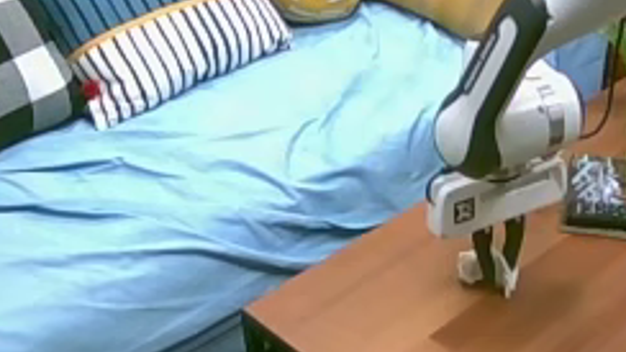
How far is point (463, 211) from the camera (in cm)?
128.5
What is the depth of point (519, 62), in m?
1.029
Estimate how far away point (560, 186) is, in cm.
135.4
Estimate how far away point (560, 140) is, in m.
1.163
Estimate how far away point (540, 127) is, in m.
1.138
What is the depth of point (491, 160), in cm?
111.1
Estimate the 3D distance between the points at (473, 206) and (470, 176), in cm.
16.1
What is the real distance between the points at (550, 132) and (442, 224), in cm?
20.6
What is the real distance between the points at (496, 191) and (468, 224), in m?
0.056
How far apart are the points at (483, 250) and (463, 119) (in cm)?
27.7
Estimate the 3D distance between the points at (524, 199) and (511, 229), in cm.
4.9
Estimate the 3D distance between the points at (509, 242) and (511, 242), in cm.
0.7
